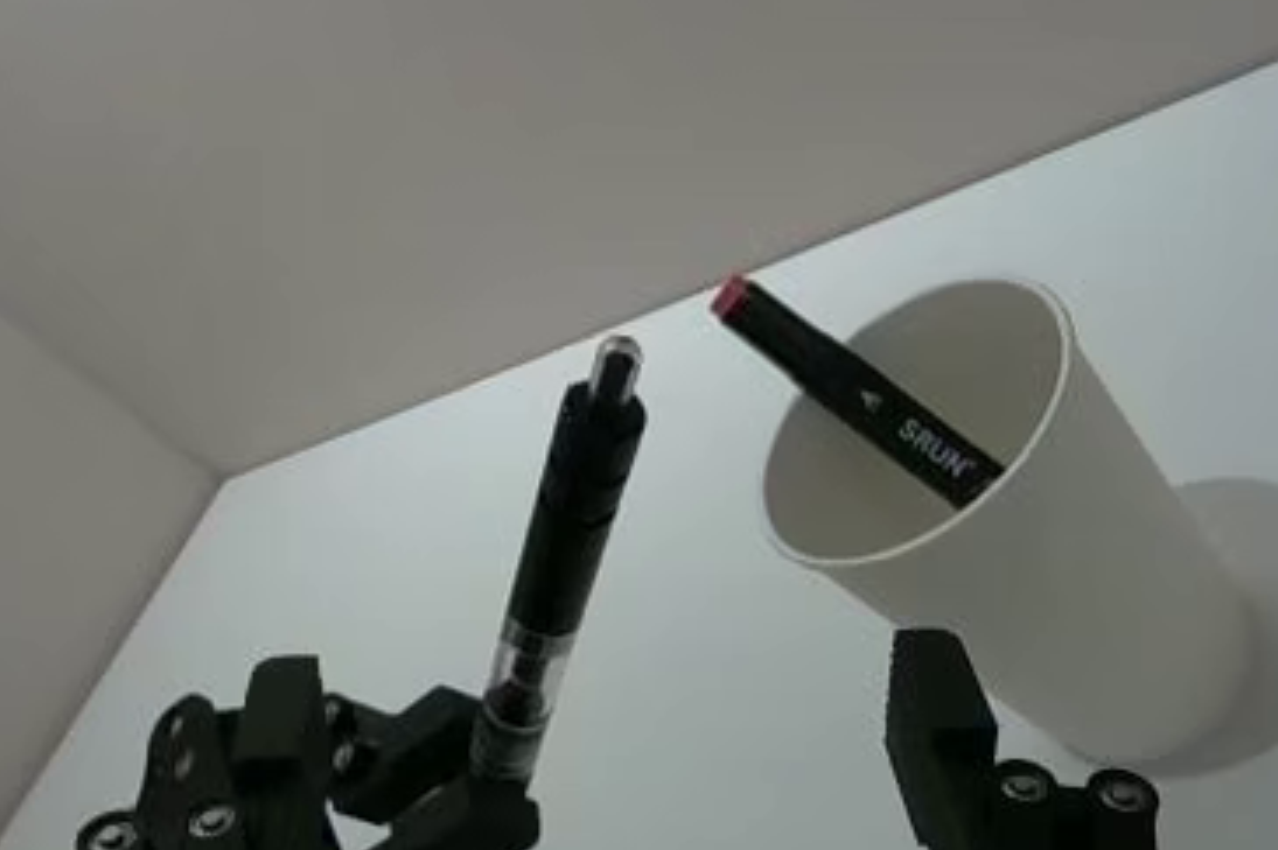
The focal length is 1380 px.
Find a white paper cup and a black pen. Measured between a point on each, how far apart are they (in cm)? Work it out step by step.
White paper cup: pixel (1090, 603), depth: about 31.3 cm
Black pen: pixel (817, 365), depth: about 35.8 cm
Difference in the image plane: about 7.5 cm
Depth difference = 35.8 - 31.3 = 4.5 cm
Straight-line distance = sqrt(difference in the image plane^2 + depth difference^2) = sqrt(7.5^2 + 4.5^2) = 8.7 cm
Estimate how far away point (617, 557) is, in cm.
60.8
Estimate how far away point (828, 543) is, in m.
0.35
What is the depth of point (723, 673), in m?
0.51
